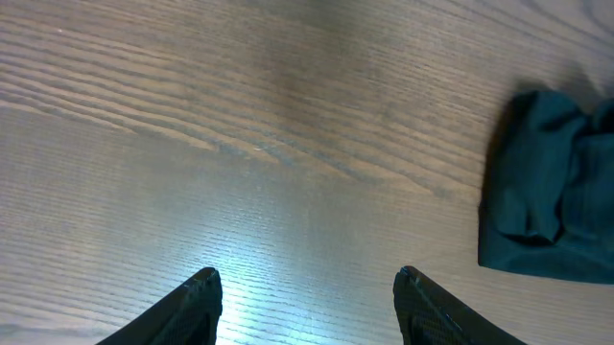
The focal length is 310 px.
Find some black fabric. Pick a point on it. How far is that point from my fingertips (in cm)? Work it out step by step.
Where the fingertips would meet: at (306, 283), depth ~ 9.5 cm
Black fabric: at (547, 218), depth ~ 30.3 cm
Ahead = object depth - fingertip depth = 30.3 - 9.5 = 20.8 cm
Right of the fingertips ~ 23.5 cm
Down from the fingertips ~ 1.2 cm
Total distance = sqrt(ahead**2 + right**2 + down**2) = sqrt(20.8**2 + 23.5**2 + 1.2**2) = 31.4 cm
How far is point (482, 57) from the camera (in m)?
0.331
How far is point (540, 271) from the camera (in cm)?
31.6
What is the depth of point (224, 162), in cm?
29.9
